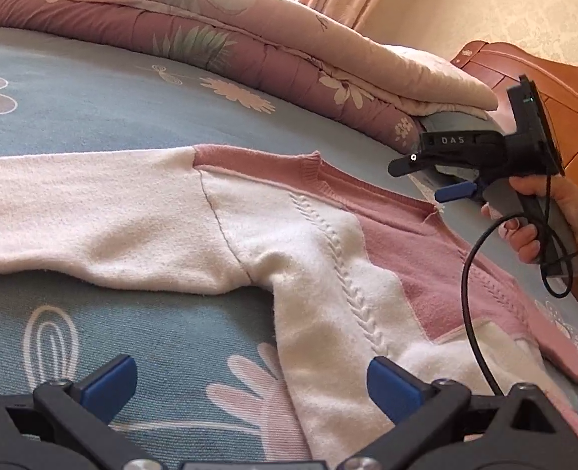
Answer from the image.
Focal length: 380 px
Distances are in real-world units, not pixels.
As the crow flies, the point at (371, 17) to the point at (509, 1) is 97.8cm.
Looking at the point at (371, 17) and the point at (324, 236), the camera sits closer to the point at (324, 236).
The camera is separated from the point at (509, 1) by 133.8cm.
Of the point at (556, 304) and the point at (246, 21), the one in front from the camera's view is the point at (556, 304).
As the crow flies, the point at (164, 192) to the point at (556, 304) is 74.1cm.
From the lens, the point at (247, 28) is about 71.8cm away.
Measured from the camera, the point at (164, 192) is 26.7cm away.
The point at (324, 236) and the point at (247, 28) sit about 61.1cm from each other.
